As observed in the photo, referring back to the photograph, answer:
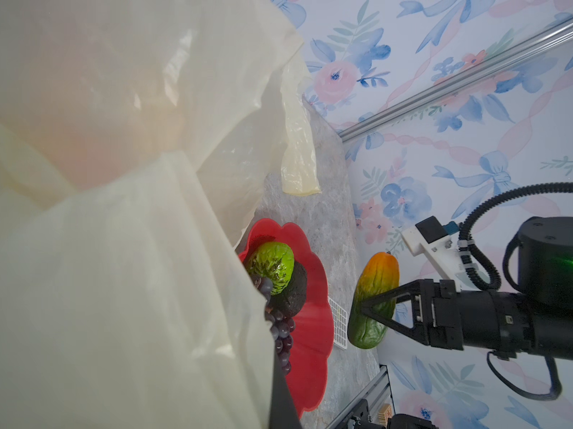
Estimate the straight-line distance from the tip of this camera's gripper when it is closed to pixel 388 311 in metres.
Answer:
0.265

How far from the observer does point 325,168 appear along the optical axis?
70.5cm

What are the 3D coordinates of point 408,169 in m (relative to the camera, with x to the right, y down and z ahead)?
(0.384, -0.132, 0.808)

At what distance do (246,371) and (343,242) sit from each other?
25.17 inches

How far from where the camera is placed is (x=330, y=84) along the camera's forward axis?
2.350 ft

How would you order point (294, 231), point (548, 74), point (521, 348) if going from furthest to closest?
1. point (548, 74)
2. point (294, 231)
3. point (521, 348)

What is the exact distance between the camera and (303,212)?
1.759 feet

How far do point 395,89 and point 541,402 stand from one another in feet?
2.619

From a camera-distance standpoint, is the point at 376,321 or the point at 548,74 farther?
the point at 548,74

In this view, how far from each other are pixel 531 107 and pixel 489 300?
2.145 ft

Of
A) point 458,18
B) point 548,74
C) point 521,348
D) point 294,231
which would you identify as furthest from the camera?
point 548,74

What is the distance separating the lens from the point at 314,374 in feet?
1.187

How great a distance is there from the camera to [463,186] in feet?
2.365

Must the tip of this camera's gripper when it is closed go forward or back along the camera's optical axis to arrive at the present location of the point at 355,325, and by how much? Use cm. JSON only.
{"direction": "forward", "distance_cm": 22.9}

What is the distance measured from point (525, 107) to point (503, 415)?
70.3cm

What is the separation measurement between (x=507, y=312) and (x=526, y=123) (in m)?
0.636

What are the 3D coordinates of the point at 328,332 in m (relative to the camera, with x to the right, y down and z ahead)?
(0.070, 0.189, 0.415)

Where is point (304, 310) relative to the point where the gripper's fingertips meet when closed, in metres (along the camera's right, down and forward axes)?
(0.039, 0.104, 0.329)

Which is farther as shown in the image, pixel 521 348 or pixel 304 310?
pixel 304 310

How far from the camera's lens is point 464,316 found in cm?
27.2

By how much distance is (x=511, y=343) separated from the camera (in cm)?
25.8

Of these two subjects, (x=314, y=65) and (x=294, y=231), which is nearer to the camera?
(x=294, y=231)

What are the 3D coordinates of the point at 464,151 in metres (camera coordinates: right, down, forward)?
(0.498, -0.166, 0.735)

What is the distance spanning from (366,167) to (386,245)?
0.872ft

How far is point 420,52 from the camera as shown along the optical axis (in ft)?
2.176

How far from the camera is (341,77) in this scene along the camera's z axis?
698 mm

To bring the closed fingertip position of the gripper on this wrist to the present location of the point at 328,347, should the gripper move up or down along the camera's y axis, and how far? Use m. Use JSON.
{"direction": "down", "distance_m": 0.153}
